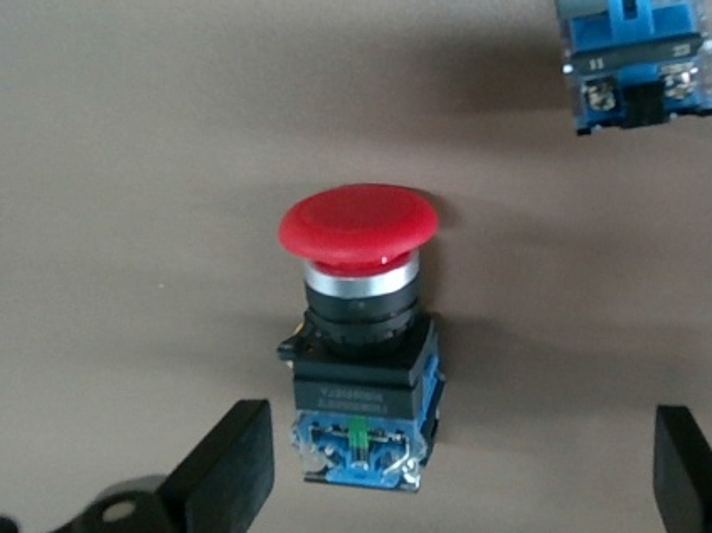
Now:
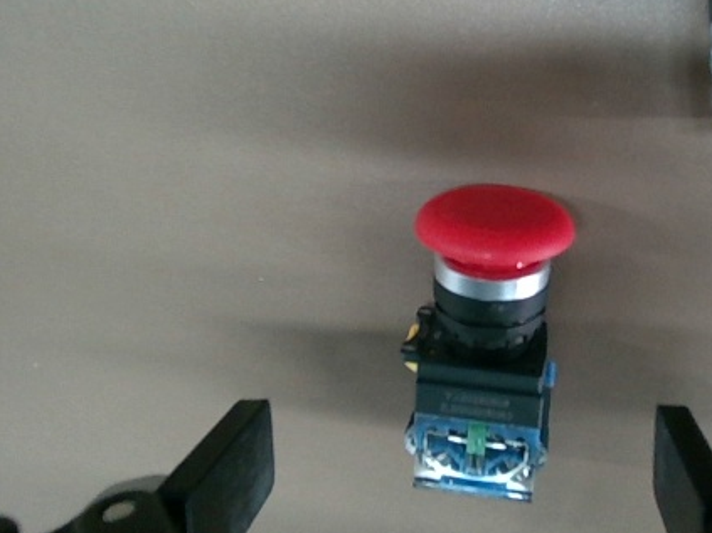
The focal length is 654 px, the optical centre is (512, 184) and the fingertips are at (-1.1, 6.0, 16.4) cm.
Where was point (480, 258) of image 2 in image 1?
[338, 257]
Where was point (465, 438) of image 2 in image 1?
[347, 432]
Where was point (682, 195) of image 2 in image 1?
[550, 186]
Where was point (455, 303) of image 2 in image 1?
[321, 302]
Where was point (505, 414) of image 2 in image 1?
[380, 407]
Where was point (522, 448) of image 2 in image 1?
[403, 440]
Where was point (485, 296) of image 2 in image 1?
[348, 294]
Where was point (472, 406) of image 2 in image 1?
[347, 400]
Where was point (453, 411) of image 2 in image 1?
[330, 406]
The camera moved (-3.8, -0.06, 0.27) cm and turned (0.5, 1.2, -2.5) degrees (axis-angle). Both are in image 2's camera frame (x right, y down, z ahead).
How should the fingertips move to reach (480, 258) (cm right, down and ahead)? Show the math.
Same point in image 1: (338, 257)
Lens distortion: small
Without the rotation = (338, 257) rotated by (-0.5, -1.2, 2.5) degrees = (320, 255)
Parallax in x = 320 - 480 = -160 px
Pixels from centre = 320 - 512 = -192 px
Depth = (focal length * move right - pixels from centre * move ahead) / parallax = (654 * (-3.8) - (-192) * 0.27) / (-160) = (-2485.2 - (-51.84)) / (-160) = -2433.36 / (-160) = 15.2 cm
Right of the camera = (x - centre x) * depth / focal length = (480 - 512) * 15.2 / 654 = -0.7 cm
Down from the camera = (y - centre y) * depth / focal length = (258 - 184) * 15.2 / 654 = 1.7 cm
Offset = (right, down, depth) - fingertips = (-0.7, 1.7, 15.2) - (-1.1, 6.0, 16.4) = (0.4, -4.3, -1.2) cm
Would closing now pinch that exact spot? no
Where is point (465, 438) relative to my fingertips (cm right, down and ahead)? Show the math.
Same point in image 1: (347, 432)
Lens distortion: small
Without the rotation = (347, 432) rotated by (-0.5, -1.2, 2.5) degrees = (321, 432)
Parallax in x = 321 - 465 = -144 px
Pixels from centre = 321 - 512 = -191 px
Depth = (focal length * move right - pixels from centre * move ahead) / parallax = (654 * (-3.8) - (-191) * 0.27) / (-144) = (-2485.2 - (-51.57)) / (-144) = -2433.63 / (-144) = 16.9 cm
Right of the camera = (x - centre x) * depth / focal length = (465 - 512) * 16.9 / 654 = -1.2 cm
Down from the camera = (y - centre y) * depth / focal length = (438 - 184) * 16.9 / 654 = 6.6 cm
Offset = (right, down, depth) - fingertips = (-1.2, 6.6, 16.9) - (-1.1, 6.0, 16.4) = (-0.1, 0.6, 0.5) cm
Would closing now pinch that exact spot? yes
